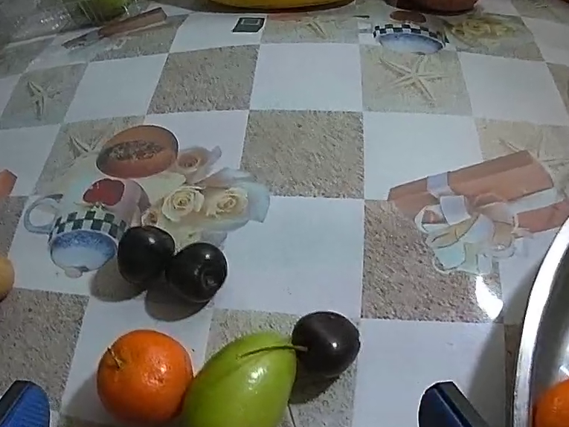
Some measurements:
Q1. Report the depth value at the dark plum at pixel (326, 345). Report lengths in centimetres.
A1. 17.1

Q2. What depth would a depth sensor at the camera report for the green mango at pixel (241, 395)? Report lengths in centimetres.
A2. 15.6

Q3. For a two-finger grasp, how wide is the dark plum at pixel (326, 345)? Report lengths in centimetres.
A3. 2.6

